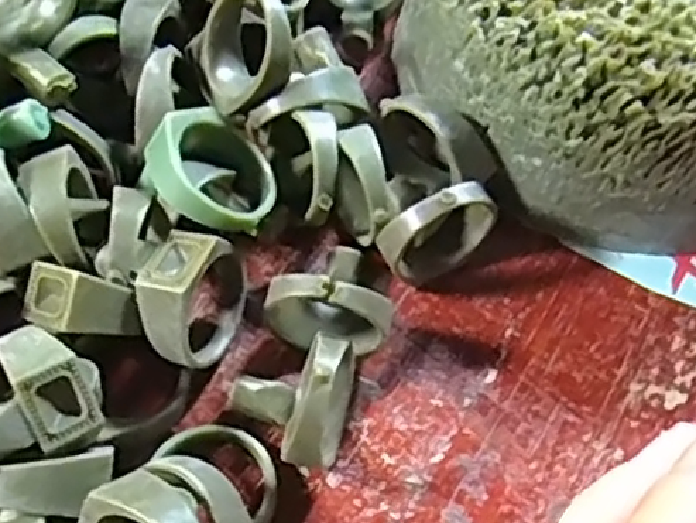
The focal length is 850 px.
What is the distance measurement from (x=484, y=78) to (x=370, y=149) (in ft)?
0.09

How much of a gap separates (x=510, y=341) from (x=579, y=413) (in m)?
0.02

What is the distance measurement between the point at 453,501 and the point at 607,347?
49mm

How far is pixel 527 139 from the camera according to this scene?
7.15 inches

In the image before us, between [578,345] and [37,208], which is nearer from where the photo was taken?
[37,208]

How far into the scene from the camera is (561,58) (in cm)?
17.0

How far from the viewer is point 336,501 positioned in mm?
171

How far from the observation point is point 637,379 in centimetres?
18.4

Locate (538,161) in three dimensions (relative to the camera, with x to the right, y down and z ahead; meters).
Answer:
(0.041, -0.022, 0.184)

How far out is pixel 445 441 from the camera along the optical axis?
0.18 meters

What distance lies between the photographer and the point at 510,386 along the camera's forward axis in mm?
183

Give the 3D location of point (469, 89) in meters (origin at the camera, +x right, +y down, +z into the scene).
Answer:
(0.027, -0.038, 0.186)

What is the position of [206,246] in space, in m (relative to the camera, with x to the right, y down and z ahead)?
(-0.028, -0.003, 0.166)

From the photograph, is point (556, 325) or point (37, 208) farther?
point (556, 325)

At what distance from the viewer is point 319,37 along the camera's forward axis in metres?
0.20

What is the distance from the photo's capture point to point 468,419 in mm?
179

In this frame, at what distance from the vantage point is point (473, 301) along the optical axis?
0.19m

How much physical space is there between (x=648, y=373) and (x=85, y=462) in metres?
0.12

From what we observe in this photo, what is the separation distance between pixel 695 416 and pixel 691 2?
85mm

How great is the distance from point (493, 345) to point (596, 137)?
0.05 meters
